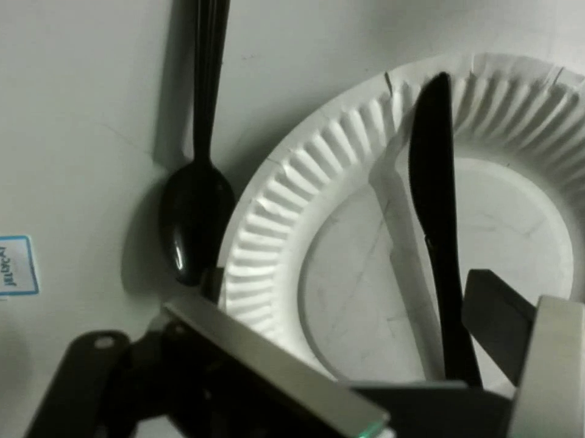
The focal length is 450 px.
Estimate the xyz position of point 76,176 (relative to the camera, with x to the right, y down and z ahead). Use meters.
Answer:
(-0.104, -0.020, 0.210)

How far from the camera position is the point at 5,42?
0.628 ft

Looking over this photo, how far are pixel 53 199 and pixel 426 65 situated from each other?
18.2 centimetres

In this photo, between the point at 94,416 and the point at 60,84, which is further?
the point at 60,84

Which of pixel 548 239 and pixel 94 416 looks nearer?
pixel 94 416

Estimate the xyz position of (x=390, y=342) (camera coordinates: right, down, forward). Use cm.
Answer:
(5.2, 6.6, 24.2)

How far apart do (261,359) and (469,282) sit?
3.88 inches

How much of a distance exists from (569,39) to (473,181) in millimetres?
72

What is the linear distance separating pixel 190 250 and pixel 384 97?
4.37 inches

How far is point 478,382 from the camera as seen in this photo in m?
0.24

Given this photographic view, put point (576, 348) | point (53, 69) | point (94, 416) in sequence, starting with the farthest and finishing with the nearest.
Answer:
point (53, 69), point (576, 348), point (94, 416)

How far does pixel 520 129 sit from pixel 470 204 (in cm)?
3.9

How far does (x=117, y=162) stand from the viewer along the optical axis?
20.9 centimetres

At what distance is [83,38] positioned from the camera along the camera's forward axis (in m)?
0.19

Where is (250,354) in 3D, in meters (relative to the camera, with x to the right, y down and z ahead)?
(-0.009, 0.029, 0.094)

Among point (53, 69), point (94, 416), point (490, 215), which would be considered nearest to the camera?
point (94, 416)

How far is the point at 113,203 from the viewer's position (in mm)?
215

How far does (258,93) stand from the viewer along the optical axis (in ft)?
0.67

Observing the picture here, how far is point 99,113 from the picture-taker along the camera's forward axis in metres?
0.20

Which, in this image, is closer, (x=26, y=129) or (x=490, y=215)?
(x=26, y=129)

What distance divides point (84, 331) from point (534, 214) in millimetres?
239

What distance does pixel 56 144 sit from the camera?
0.671 ft

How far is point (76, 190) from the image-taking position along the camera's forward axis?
21.2 cm
